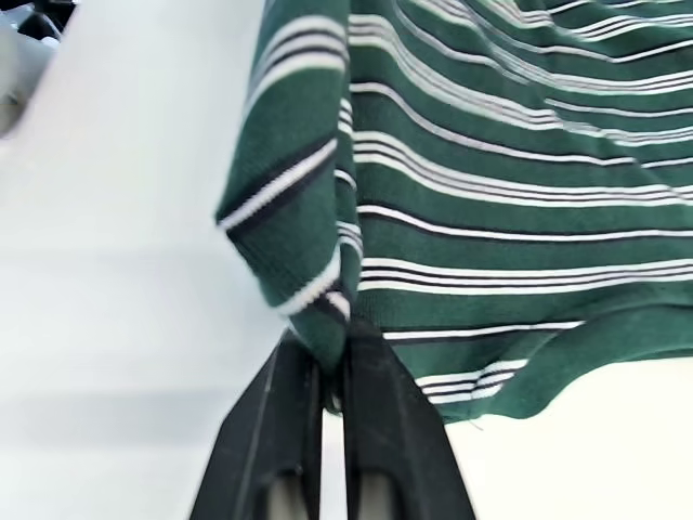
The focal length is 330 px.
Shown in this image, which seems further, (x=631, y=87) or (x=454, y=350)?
(x=631, y=87)

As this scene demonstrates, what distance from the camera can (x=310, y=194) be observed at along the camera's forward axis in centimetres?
6.3

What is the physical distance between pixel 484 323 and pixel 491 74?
11.7 cm

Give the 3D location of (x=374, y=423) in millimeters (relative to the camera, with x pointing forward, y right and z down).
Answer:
(58, 5, 25)

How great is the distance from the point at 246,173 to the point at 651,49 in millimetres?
246

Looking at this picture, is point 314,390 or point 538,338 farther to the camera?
point 538,338

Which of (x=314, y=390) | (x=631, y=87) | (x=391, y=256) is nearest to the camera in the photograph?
(x=314, y=390)

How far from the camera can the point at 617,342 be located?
13.4 cm

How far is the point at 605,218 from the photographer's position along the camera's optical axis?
148 millimetres

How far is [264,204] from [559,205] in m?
0.140

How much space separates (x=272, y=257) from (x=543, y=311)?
0.397ft

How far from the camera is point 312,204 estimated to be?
0.064 metres

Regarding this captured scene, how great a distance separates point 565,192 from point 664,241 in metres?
0.054

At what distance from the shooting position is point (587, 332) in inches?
5.27

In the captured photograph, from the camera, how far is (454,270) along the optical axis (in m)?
0.130

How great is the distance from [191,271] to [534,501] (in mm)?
167

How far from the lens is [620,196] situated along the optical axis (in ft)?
0.499

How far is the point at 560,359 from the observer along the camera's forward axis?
13.1cm

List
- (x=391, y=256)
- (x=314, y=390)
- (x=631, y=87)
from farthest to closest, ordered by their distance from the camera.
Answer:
1. (x=631, y=87)
2. (x=391, y=256)
3. (x=314, y=390)

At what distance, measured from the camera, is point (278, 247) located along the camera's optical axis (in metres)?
0.062

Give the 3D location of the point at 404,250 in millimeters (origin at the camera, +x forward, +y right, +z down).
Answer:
(126, 23, -13)

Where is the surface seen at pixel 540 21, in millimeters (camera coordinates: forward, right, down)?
(174, 105, -140)

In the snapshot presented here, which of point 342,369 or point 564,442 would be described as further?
point 564,442
